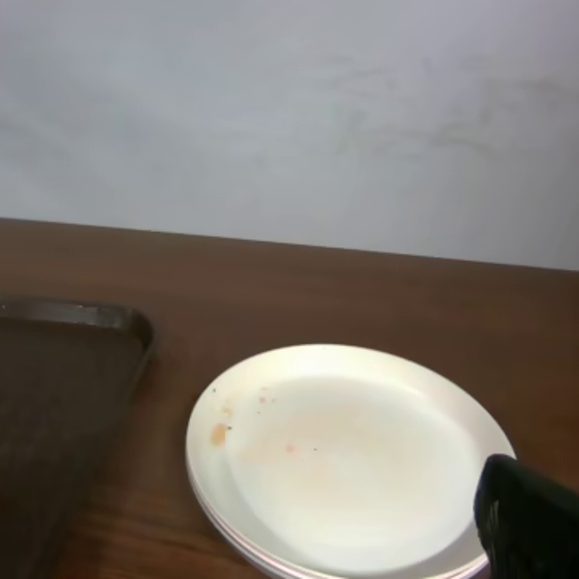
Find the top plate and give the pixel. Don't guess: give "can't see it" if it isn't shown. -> [348, 459]
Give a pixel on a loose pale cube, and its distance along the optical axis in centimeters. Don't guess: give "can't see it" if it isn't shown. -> can't see it
